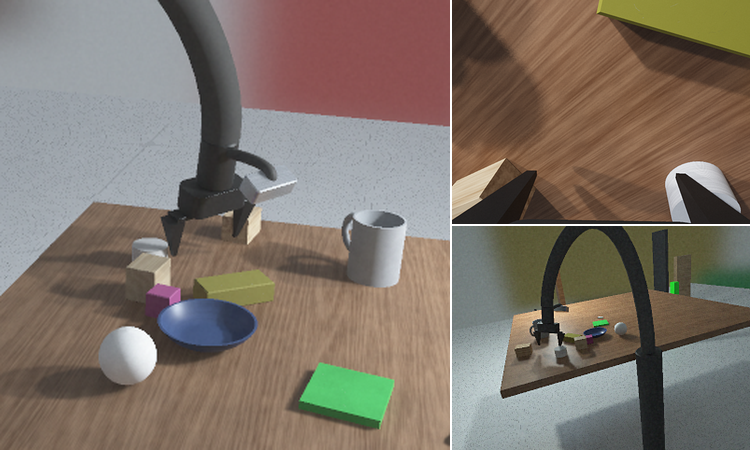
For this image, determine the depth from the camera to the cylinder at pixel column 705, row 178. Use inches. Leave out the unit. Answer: 6.1
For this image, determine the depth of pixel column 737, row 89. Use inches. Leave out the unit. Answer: 5.4
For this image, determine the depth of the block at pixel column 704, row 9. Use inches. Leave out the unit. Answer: 3.7
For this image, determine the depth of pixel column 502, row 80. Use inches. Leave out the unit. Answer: 5.9
